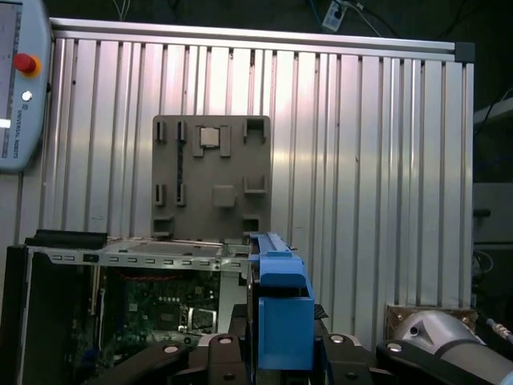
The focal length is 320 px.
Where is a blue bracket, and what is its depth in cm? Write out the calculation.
Pixel: (285, 317)
Opposite edges: (259, 303), (313, 299)
Apparent span = √((313 − 259)² + (303 − 299)²) = 54 px
True span ≈ 2.1 cm
Depth = focal length × true span / apparent span = 320 × 2.1 / 54 = 12.4 cm
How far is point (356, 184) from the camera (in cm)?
57.9
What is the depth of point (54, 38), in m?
0.568
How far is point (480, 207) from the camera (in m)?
1.037
